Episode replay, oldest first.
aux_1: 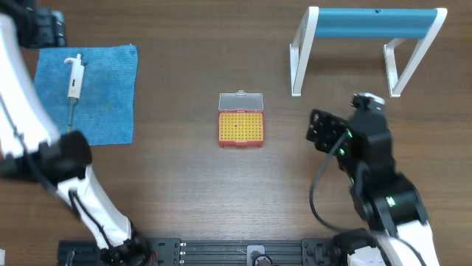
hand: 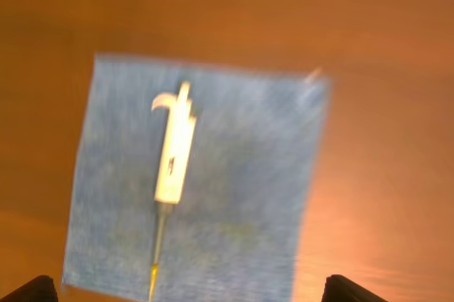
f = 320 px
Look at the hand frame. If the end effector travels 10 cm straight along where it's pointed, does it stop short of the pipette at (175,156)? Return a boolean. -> true
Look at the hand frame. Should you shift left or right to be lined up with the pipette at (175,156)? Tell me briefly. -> My answer: left.
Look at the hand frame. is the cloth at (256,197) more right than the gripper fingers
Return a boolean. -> true
